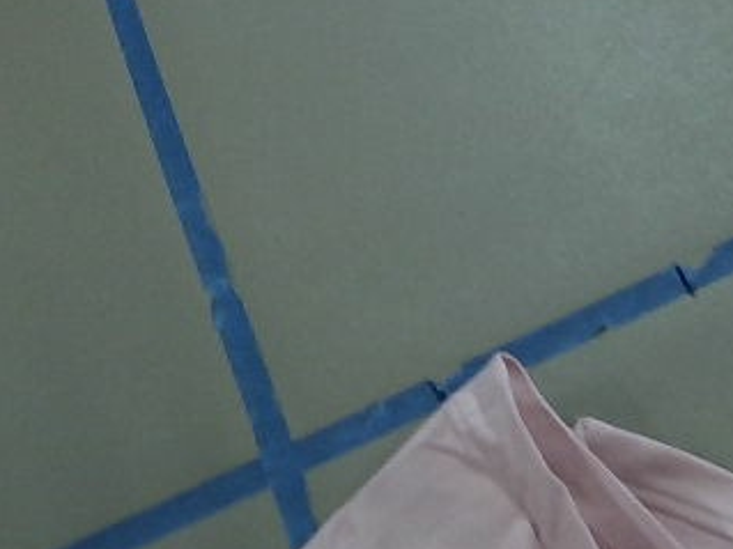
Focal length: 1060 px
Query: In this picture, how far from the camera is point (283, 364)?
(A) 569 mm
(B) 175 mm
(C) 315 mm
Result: C
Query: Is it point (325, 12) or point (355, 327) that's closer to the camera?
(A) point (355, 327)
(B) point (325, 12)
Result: A
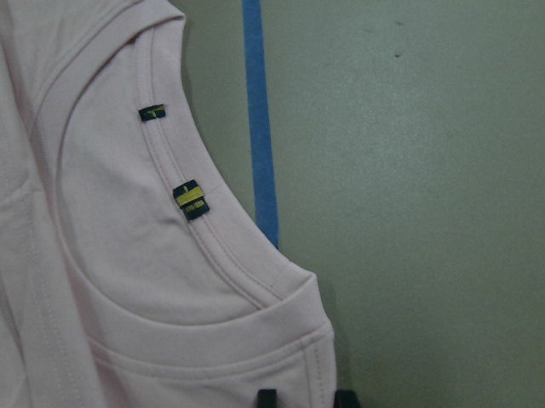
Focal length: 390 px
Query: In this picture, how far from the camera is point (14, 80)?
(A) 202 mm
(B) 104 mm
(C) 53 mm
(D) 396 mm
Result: A
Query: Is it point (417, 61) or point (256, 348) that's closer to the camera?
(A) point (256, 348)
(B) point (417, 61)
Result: A
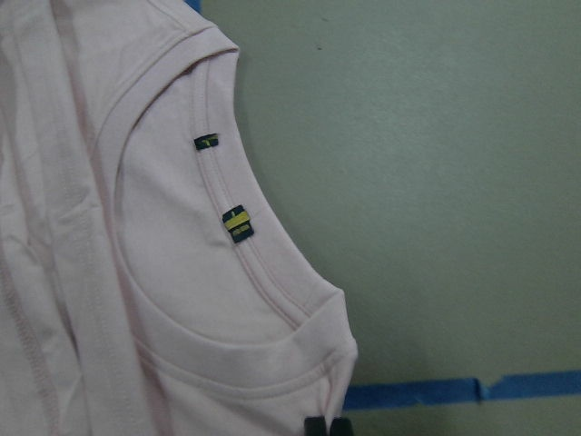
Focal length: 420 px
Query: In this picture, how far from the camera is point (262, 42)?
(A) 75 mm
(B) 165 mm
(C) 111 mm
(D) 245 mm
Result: D
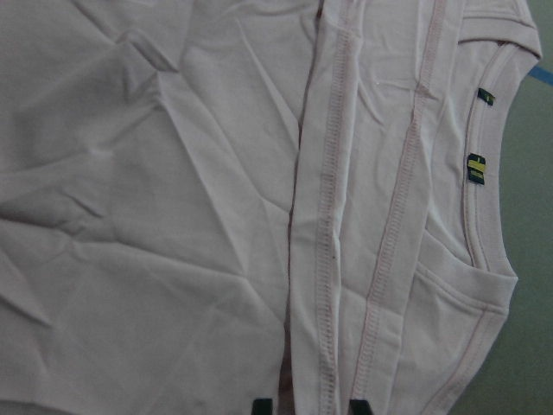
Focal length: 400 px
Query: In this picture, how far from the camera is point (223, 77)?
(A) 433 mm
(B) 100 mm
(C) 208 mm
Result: C
